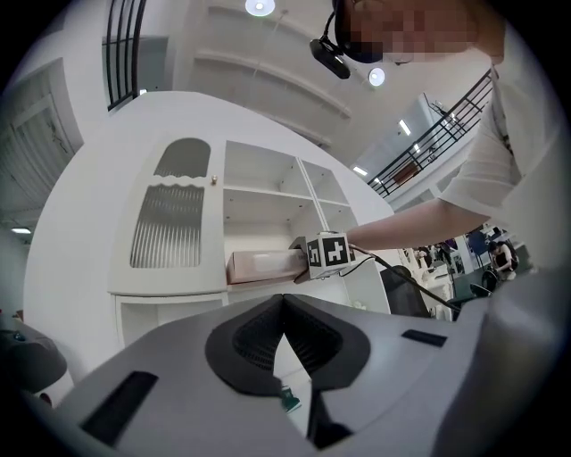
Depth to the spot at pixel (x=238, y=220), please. The camera is 59.0 cm from the spot at pixel (x=238, y=220).
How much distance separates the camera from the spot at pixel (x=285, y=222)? Its depth is about 71.1 cm.
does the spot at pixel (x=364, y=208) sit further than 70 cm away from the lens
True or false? true
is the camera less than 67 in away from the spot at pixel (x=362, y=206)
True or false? true
